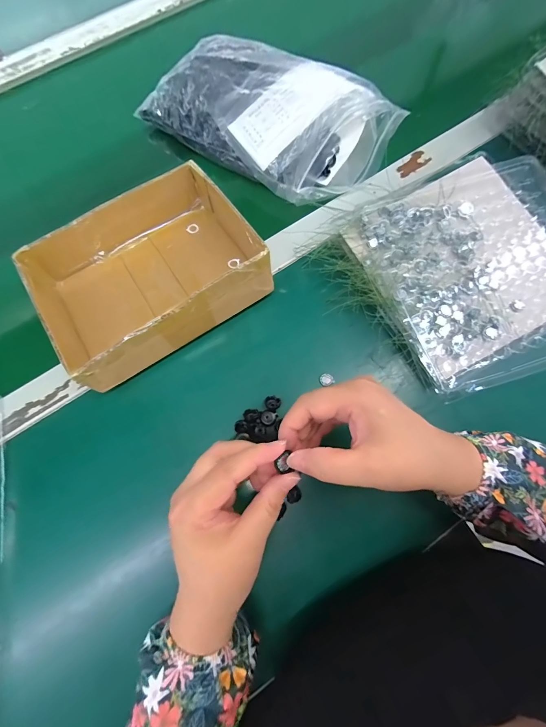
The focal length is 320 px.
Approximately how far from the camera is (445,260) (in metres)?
0.323

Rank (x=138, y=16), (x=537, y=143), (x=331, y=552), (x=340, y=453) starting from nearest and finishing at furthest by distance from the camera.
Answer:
1. (x=340, y=453)
2. (x=331, y=552)
3. (x=537, y=143)
4. (x=138, y=16)

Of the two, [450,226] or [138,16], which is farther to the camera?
[138,16]

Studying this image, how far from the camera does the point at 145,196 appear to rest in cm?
33.3

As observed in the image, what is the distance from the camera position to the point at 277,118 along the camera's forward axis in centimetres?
36.5

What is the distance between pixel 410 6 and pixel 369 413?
3.349ft

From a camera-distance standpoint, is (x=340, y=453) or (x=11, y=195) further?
(x=11, y=195)

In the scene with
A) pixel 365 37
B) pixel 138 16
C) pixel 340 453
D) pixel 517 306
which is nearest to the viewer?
pixel 340 453

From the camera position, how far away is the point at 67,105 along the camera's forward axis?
0.481 metres

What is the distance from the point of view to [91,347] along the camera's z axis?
327mm

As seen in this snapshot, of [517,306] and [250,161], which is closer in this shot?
[517,306]

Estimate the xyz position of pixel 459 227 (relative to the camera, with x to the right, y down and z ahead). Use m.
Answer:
(0.194, -0.141, 0.332)

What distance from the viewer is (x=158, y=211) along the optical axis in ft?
1.150

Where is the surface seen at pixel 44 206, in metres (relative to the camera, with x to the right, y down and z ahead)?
(-0.369, -0.253, 0.515)

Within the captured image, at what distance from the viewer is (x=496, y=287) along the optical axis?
1.032 feet

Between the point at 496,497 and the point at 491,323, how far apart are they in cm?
17.1

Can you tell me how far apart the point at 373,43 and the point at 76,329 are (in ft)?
3.413

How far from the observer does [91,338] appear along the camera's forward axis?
0.333 meters

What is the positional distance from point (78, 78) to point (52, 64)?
32 millimetres

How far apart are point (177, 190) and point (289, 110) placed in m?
0.158

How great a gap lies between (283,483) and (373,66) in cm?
112.5

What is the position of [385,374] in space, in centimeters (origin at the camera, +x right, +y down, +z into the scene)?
(11.5, 1.1, 32.6)

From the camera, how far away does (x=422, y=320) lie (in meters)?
0.304
